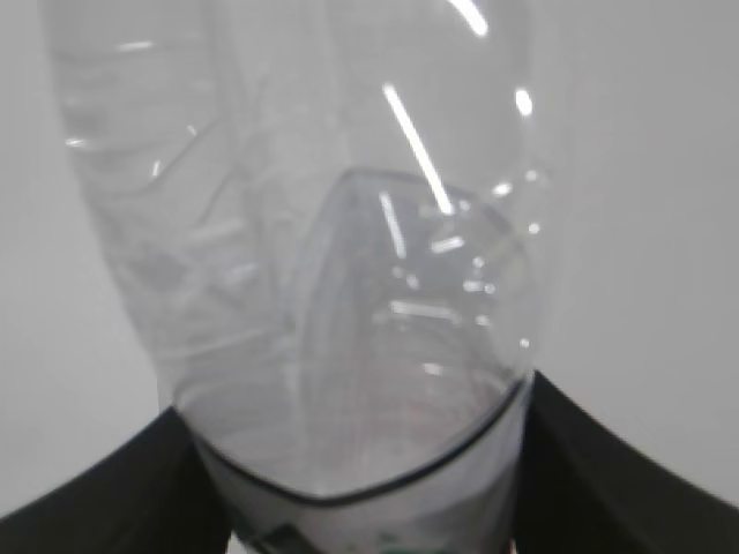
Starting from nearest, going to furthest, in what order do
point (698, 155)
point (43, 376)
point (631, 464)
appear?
point (631, 464)
point (698, 155)
point (43, 376)

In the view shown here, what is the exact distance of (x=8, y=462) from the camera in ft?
1.03

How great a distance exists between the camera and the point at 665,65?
0.29 metres

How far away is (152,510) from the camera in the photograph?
0.224ft

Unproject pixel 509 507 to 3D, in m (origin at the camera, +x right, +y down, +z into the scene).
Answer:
(0.024, 0.044, 0.100)

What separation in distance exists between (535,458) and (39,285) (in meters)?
0.35

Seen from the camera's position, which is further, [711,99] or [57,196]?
[57,196]

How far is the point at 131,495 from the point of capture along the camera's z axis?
0.07 m

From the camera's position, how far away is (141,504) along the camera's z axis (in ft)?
0.22

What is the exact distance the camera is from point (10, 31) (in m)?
0.34

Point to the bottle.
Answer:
(323, 255)

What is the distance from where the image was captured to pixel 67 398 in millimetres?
366

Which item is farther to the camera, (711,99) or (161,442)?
(711,99)

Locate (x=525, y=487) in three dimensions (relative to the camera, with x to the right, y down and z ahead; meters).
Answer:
(0.026, 0.039, 0.096)

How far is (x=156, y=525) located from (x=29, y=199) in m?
0.34

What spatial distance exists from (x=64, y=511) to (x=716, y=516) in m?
0.07

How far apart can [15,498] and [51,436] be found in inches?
1.61

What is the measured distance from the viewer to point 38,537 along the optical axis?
0.200 feet
